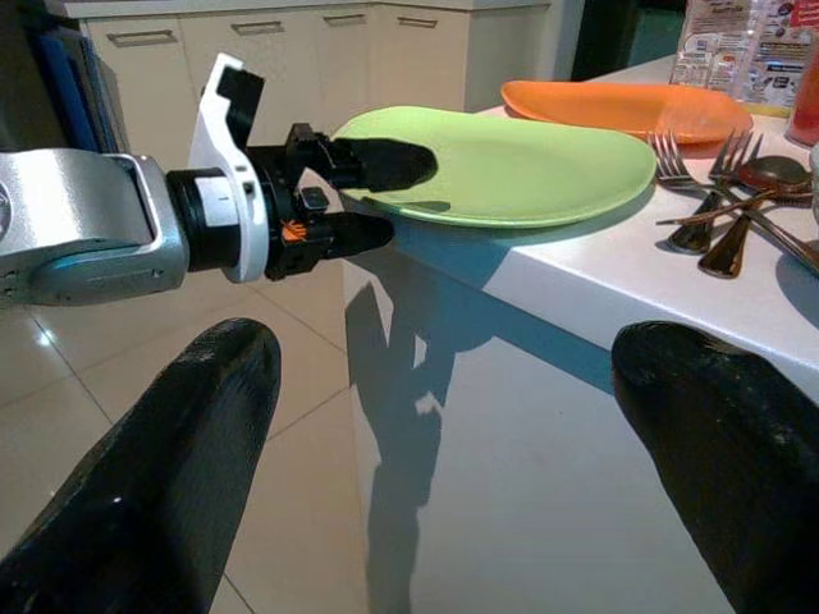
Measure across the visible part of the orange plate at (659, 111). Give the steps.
True size ≈ 21.3 cm
Endpoints: (503, 96), (752, 121)
Size in pixels = sqrt((752 - 503)^2 + (121 - 96)^2) = 250 px
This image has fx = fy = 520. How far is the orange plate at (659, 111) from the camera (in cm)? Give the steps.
Depth = focal length * true size / size in pixels = 520 * 21.3 / 250 = 44.3 cm
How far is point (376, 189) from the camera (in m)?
0.250
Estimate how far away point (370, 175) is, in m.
0.242
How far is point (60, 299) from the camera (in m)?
0.195
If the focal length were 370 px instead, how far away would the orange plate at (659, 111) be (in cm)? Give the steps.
Depth = focal length * true size / size in pixels = 370 * 21.3 / 250 = 31.5 cm
